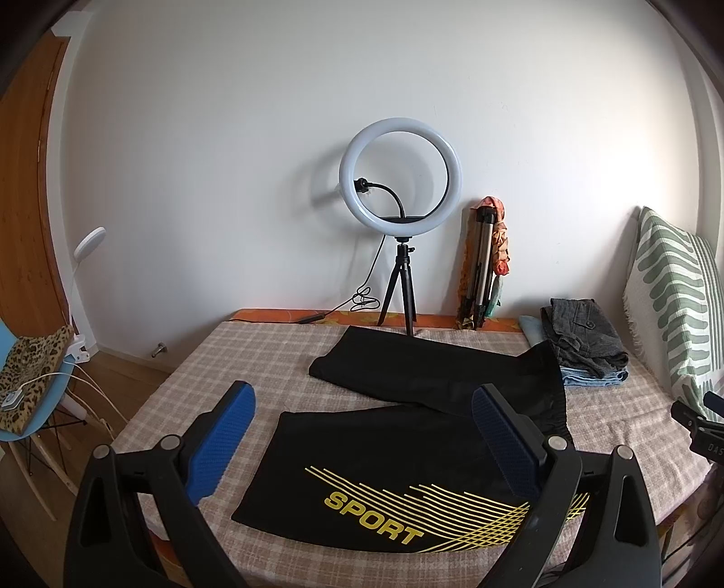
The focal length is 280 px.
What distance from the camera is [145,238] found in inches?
22.90

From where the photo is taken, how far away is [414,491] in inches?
9.27

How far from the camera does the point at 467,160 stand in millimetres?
464

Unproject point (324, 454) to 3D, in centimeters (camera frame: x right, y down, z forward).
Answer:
(-3.9, 17.0, 28.0)

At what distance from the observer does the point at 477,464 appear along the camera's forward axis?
25.8 centimetres

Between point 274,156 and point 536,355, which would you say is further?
point 274,156

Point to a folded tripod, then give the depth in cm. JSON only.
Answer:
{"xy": [480, 262], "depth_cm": 51.2}

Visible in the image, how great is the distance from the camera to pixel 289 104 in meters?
0.438

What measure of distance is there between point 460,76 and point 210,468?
639 millimetres

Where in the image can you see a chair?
(54,395)

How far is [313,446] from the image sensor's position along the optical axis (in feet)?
0.950

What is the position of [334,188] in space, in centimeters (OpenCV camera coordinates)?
(-4.8, -22.3, 51.1)

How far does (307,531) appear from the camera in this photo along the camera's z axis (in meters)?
0.192

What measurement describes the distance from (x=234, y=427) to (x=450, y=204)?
1.519 ft

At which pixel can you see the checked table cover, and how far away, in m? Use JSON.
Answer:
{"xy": [227, 362], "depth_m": 0.427}

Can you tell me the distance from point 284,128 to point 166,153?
32.2 cm

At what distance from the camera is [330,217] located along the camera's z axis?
537mm

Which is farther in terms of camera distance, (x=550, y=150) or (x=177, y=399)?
(x=550, y=150)

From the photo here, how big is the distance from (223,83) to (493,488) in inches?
32.79
